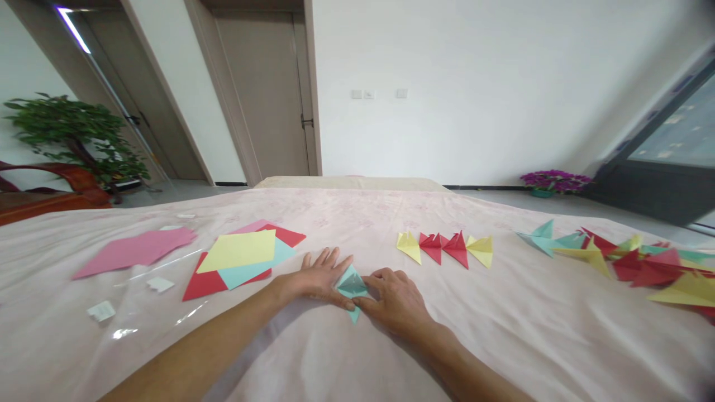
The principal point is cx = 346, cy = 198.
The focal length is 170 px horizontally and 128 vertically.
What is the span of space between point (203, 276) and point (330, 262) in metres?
0.266

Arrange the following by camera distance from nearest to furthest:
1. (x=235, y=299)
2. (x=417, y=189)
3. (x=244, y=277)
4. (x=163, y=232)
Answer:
(x=235, y=299) → (x=244, y=277) → (x=163, y=232) → (x=417, y=189)

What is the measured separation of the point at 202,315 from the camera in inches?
11.30

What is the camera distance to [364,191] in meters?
0.850

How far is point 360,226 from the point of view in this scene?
1.795 ft

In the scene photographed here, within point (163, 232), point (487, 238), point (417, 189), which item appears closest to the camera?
point (487, 238)

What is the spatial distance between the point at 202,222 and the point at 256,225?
18.1 cm

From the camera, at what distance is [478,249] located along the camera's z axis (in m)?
0.447

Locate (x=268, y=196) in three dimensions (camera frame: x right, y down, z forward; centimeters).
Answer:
(-34.1, -1.0, 76.4)

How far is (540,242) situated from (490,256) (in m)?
0.179

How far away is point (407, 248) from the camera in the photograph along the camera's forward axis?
0.451 metres

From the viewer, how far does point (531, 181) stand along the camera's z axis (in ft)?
6.478

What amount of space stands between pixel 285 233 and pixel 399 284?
349mm

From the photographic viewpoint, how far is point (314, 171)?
2.273 meters

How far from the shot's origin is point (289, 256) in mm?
419

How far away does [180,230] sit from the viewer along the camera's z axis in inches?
20.37

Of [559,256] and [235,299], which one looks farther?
[559,256]

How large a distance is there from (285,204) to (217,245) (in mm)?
283

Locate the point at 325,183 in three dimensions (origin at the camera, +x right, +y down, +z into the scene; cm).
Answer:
(-10.9, -10.7, 94.4)

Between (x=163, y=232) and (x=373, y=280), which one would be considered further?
(x=163, y=232)

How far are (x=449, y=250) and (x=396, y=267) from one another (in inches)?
6.49

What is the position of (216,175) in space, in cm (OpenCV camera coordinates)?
(-152.0, -35.3, 204.0)
